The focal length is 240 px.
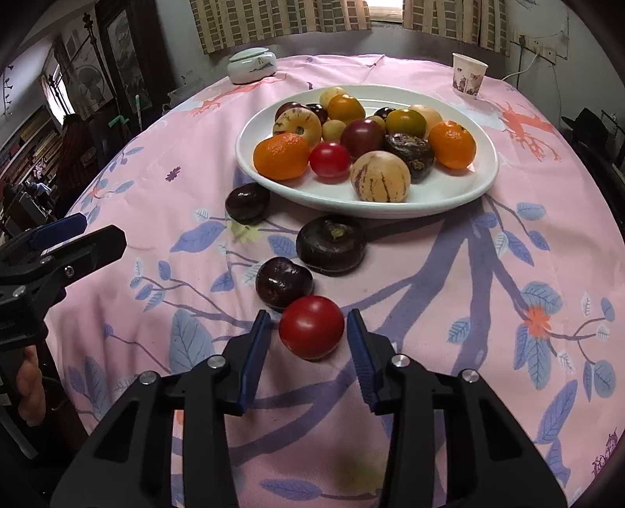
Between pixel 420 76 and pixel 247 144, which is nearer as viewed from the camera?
pixel 247 144

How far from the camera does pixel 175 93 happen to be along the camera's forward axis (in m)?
0.82

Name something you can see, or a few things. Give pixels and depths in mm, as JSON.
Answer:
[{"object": "white plate", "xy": [449, 199], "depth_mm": 126}, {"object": "dark plum", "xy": [283, 284], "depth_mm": 129}, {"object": "lidded white jar", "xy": [252, 65], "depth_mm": 451}, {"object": "paper cup", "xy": [468, 79], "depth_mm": 277}, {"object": "larger dark round fruit", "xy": [331, 244], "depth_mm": 141}]

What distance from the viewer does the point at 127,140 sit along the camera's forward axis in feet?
4.29

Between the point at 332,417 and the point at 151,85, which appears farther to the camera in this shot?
the point at 151,85

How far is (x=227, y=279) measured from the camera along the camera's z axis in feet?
0.52

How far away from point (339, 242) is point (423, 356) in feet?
0.27

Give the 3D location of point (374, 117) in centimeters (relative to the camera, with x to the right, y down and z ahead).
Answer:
(6.5, -13.9, 20.8)

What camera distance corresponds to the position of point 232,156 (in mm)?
246

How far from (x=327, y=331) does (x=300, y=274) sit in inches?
1.47

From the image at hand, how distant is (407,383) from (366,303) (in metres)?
0.07

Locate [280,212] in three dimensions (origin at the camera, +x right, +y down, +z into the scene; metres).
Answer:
(-0.023, -0.034, 0.191)

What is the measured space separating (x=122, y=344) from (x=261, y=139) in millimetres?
232

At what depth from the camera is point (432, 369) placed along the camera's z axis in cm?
10.7

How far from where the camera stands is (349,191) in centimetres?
18.1

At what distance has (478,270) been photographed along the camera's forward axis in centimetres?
13.5

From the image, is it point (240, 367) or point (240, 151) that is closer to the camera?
point (240, 367)

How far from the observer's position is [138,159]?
12.75 inches
